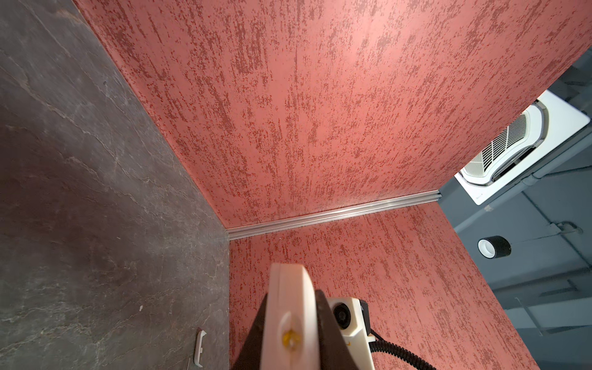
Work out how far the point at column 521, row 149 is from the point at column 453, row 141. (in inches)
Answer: 58.3 inches
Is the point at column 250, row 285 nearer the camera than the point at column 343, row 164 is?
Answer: Nope
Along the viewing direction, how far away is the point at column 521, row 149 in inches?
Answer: 60.2 inches
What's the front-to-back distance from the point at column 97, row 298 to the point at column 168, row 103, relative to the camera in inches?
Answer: 6.8 inches
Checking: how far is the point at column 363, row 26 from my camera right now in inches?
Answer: 13.5 inches
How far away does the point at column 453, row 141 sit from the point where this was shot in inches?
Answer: 25.4 inches
